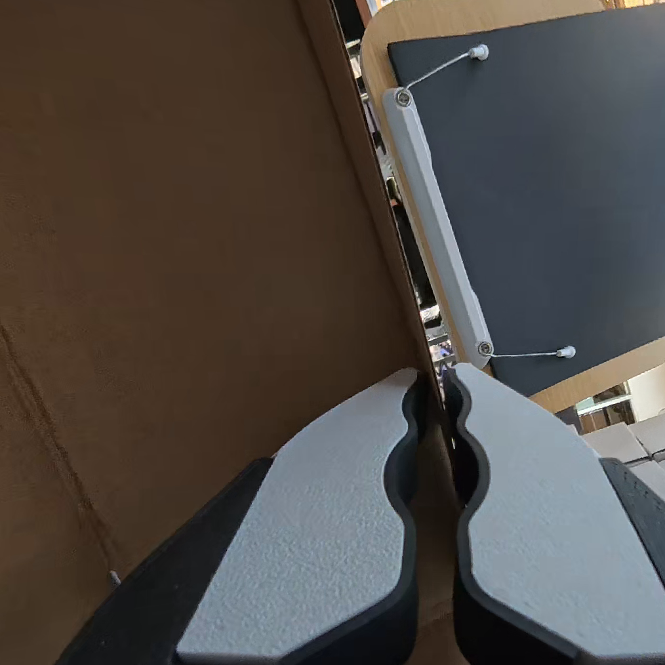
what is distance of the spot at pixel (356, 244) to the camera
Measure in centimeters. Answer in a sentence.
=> The spot at pixel (356, 244) sits 15.3cm from the camera.
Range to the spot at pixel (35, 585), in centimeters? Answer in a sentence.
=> The camera sees the spot at pixel (35, 585) at a depth of 13.2cm.
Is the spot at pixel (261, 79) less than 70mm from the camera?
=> no
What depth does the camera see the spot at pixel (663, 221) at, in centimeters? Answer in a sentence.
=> Relative to the camera, the spot at pixel (663, 221) sits at a depth of 45.8cm.
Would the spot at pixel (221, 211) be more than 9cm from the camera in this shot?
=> yes
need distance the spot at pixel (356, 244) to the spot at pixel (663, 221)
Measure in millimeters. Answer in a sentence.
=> The actual distance between the spot at pixel (356, 244) and the spot at pixel (663, 221) is close to 436mm.
